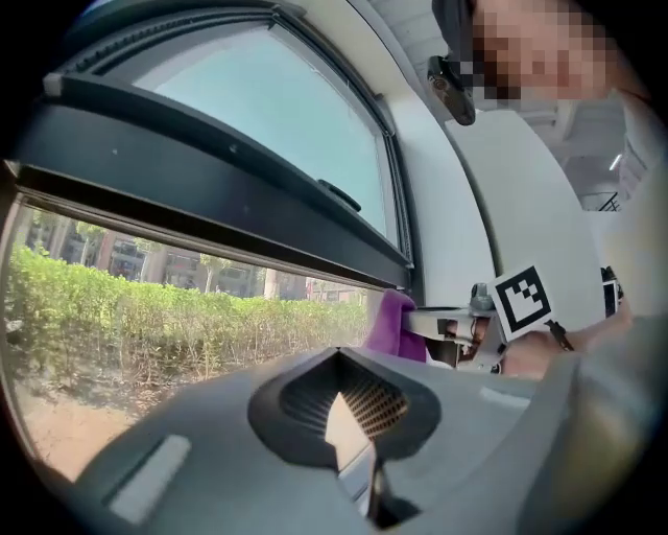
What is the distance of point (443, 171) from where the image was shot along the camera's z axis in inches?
20.98

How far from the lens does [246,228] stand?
137 mm

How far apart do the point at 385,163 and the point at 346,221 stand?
607mm

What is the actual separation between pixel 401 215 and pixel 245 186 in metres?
0.569

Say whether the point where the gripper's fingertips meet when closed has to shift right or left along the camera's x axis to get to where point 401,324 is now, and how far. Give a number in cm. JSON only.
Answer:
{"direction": "right", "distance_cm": 8.1}

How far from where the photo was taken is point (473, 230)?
0.439m

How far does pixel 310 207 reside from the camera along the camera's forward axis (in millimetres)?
202

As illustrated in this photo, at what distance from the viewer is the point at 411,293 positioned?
0.538 metres

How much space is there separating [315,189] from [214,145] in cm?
12.3

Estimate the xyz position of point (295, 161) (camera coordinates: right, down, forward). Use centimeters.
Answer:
(-7.0, -19.8, 25.4)

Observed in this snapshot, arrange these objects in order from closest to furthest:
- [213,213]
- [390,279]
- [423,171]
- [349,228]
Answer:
[213,213] < [349,228] < [390,279] < [423,171]

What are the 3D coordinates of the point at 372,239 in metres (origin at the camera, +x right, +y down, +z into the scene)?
(0.079, -0.059, 0.317)

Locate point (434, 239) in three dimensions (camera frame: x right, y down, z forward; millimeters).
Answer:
(387, -110, 538)

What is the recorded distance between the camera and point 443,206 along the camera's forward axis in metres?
0.526

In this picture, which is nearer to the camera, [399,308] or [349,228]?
[399,308]

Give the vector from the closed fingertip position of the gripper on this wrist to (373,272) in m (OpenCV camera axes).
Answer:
(0.077, -0.045, 0.222)

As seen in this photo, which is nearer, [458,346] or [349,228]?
[458,346]

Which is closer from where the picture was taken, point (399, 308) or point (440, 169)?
point (399, 308)

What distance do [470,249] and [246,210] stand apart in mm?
635

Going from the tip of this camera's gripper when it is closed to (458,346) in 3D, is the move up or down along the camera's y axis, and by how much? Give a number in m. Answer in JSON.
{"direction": "down", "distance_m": 0.042}

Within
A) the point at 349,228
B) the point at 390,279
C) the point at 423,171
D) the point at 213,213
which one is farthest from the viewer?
the point at 423,171

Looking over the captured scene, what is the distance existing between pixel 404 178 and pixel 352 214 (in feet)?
1.929

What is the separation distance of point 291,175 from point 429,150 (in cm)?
80.4

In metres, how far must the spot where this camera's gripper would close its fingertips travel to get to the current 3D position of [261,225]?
0.133

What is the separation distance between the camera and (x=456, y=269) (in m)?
0.467

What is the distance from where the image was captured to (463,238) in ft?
1.512

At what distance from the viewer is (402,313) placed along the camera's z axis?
0.191 meters
